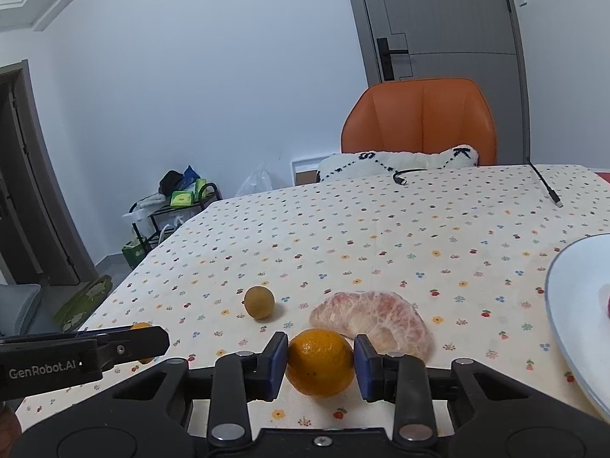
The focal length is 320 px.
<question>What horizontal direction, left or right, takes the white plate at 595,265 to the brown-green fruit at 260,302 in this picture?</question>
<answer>Left.</answer>
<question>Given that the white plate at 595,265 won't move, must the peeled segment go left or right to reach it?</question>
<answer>Right.</answer>
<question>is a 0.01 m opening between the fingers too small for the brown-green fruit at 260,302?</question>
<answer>Yes.</answer>
